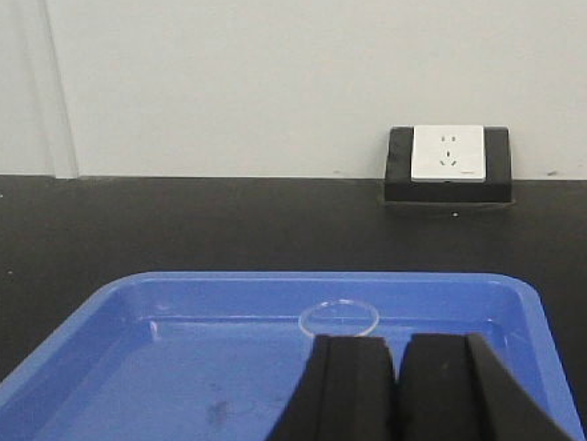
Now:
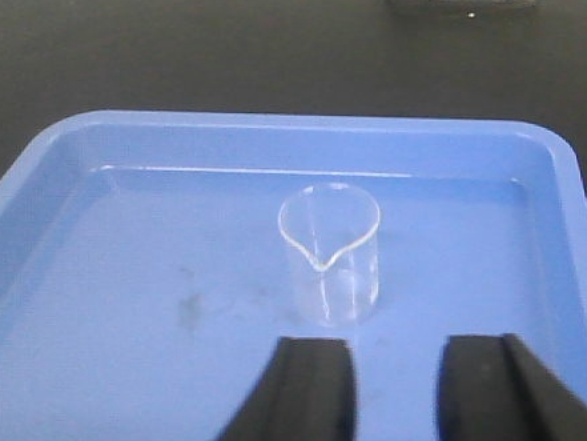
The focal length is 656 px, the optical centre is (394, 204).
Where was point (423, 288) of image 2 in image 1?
hidden
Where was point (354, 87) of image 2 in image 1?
[359, 261]
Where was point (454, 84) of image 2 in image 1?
[442, 259]
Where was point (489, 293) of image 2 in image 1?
hidden
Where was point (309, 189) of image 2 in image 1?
[324, 304]
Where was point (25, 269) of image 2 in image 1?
[79, 387]
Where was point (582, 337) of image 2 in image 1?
[547, 407]
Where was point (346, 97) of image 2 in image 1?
[352, 268]
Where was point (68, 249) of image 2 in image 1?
[115, 374]
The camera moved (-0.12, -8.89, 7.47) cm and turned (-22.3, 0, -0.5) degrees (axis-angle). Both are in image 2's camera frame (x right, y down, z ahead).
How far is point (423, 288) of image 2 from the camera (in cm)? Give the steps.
Same point in image 1: hidden, so can't triangulate
Estimated depth: about 34.5 cm
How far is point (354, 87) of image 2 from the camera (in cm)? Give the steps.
Same point in image 1: (359, 261)
Lens distortion: small
Without the rotation = (359, 261) rotated by (22.3, 0, 0.5) degrees = (358, -1)
Parallax in y = -1 - 87 = -88 px
Pixels from centre = -1 - 204 = -205 px
Depth = (focal length * move down - pixels from centre * move ahead) / parallax = (656 * (-8.89) - (-205) * 7.47) / (-88) = (-5831.84 - (-1531.35)) / (-88) = -4300.49 / (-88) = 48.9 cm
